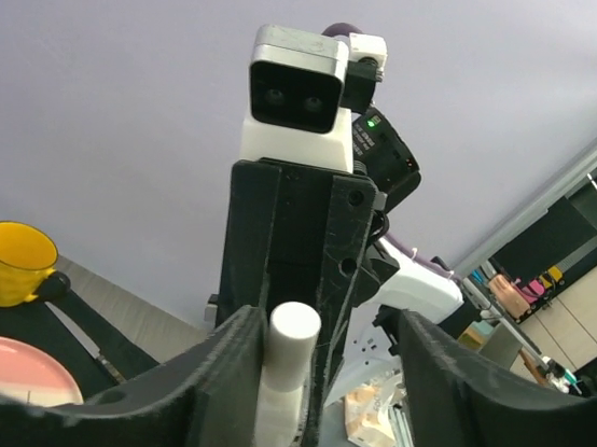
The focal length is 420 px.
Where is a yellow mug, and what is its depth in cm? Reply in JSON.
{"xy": [25, 252], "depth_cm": 55.8}
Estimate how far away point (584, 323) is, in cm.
412.4
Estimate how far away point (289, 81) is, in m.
0.19
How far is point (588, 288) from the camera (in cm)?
424.4
